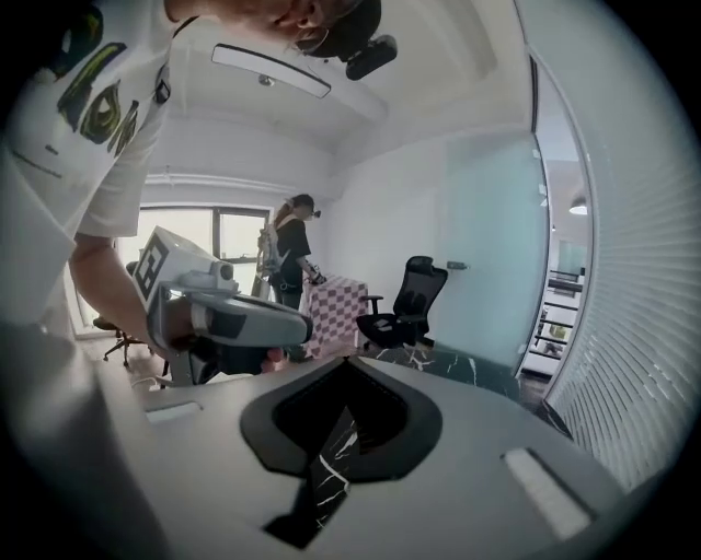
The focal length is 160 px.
Taking the black office chair at [409, 299] as the reference, the spot at pixel [271, 165] is farther away by 0.6 meters.
As far as I can tell, the person at [289, 256] is 1.3 meters from the camera.
From the lens, the spot at pixel [318, 343] is about 1.5 meters away.
From the spot at pixel [454, 200] to the person at [289, 256] it is 1.7 meters.
The segment joining the spot at pixel [450, 203] and the black office chair at [409, 299] has a length of 1.1 meters.
The image puts the spot at pixel [464, 144] at a depth of 1.3 meters.
